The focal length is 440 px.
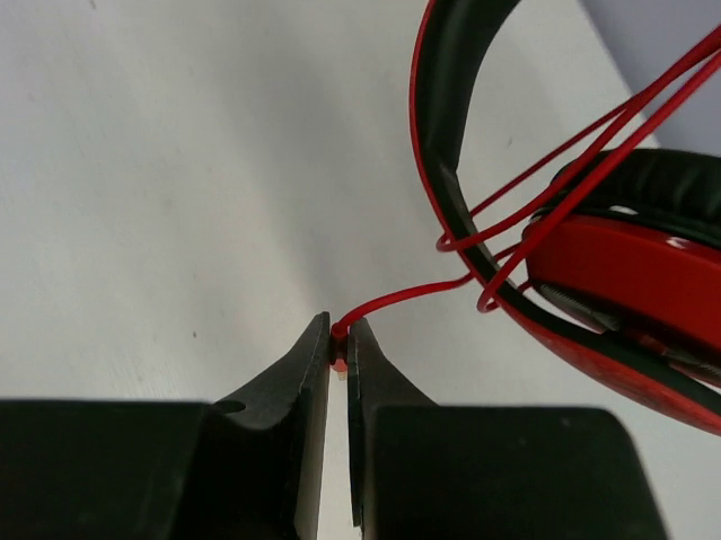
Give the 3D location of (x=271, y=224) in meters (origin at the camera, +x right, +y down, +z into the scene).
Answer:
(-0.075, -0.038, 0.374)

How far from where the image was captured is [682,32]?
1.423 ft

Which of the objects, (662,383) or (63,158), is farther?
(63,158)

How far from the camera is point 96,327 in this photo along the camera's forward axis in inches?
13.16

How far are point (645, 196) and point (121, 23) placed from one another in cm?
43.5

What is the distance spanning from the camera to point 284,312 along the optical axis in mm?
362

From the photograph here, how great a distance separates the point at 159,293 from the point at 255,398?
0.30 m

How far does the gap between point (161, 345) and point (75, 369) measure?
0.06 m

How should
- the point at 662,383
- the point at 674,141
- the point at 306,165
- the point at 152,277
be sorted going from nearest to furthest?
the point at 662,383 < the point at 152,277 < the point at 306,165 < the point at 674,141

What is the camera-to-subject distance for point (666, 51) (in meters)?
0.45

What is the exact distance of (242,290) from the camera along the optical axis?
0.36m

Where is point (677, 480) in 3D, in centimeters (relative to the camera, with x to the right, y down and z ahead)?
(29.2, 19.4, 39.9)

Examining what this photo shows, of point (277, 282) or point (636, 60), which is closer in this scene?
point (277, 282)

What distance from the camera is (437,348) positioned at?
14.98 inches

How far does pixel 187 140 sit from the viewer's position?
1.227 feet

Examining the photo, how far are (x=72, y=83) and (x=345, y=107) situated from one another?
229 mm

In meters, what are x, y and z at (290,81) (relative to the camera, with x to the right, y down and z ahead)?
(-0.063, -0.170, 0.401)

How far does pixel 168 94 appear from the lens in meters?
0.38

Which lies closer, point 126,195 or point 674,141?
point 126,195

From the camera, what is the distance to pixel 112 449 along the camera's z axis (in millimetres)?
31

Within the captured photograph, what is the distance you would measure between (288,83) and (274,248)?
0.503ft

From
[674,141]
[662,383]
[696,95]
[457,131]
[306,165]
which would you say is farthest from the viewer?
[674,141]

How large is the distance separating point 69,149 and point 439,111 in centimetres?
33.1
